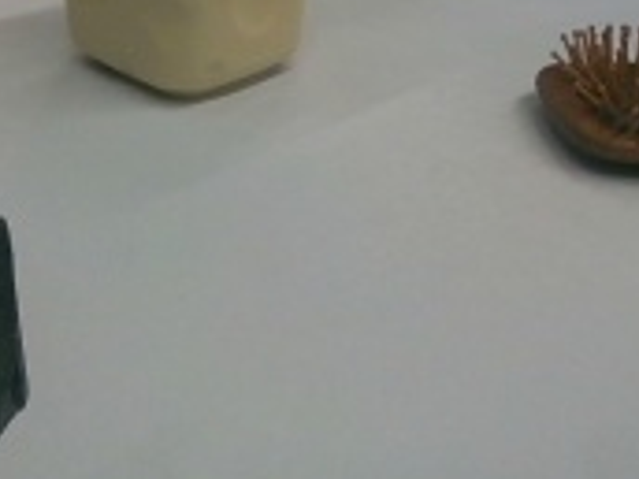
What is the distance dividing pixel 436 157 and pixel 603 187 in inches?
2.50

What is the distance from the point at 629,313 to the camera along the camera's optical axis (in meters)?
0.24

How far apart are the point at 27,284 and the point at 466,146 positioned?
173 mm

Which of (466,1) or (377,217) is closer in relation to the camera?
(377,217)

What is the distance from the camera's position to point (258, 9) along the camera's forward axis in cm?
32.2

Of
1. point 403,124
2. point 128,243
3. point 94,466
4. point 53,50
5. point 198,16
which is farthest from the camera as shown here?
point 53,50

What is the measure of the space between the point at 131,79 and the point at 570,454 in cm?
23.6

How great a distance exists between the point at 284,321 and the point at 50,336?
61mm

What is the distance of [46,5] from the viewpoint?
1.322 ft

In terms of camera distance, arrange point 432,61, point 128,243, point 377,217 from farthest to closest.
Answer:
point 432,61 → point 377,217 → point 128,243

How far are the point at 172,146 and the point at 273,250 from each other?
7.3 centimetres

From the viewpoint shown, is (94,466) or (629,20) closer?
(94,466)

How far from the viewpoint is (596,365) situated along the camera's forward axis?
0.22 m

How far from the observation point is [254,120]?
1.043 ft

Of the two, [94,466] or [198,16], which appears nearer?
[94,466]

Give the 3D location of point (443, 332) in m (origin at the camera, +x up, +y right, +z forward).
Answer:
(-0.026, 0.035, 0.223)

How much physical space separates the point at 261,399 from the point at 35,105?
17.5cm

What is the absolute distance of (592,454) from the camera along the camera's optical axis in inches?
7.49

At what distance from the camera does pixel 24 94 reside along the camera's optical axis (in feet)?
1.05

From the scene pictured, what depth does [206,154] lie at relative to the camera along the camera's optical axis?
11.50 inches

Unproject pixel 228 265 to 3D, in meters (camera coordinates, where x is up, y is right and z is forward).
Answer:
(-0.008, -0.027, 0.239)

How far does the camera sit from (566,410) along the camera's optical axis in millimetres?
202

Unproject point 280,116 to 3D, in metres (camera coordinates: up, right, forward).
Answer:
(0.049, -0.015, 0.322)
